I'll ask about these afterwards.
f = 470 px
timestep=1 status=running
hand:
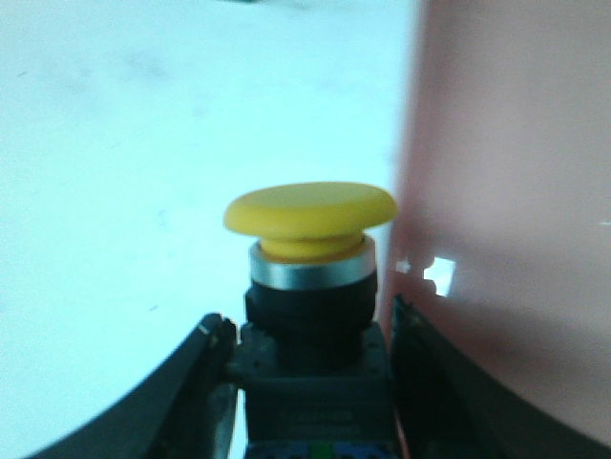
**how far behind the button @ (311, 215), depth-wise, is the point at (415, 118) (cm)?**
18.6 cm

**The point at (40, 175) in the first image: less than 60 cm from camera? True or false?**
true

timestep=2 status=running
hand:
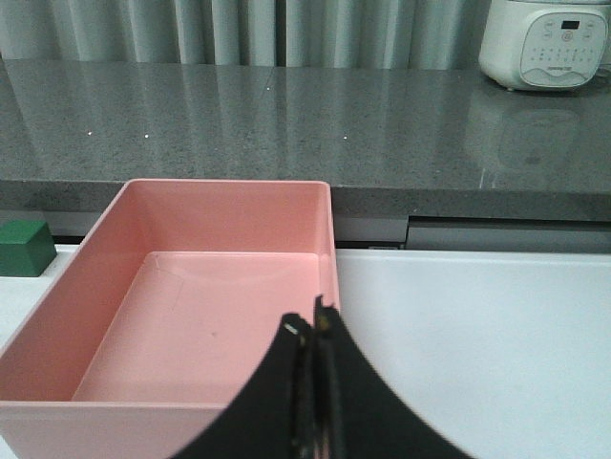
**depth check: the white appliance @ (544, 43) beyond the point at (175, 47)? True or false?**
false

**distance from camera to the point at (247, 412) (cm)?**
7.3 cm

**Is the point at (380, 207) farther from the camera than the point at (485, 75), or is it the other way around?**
the point at (485, 75)

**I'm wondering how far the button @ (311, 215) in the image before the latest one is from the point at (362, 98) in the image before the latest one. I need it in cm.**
20.8 cm

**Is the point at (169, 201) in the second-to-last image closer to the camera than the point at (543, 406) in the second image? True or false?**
true

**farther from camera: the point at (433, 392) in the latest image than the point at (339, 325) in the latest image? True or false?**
true

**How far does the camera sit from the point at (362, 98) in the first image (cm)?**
28.5 cm

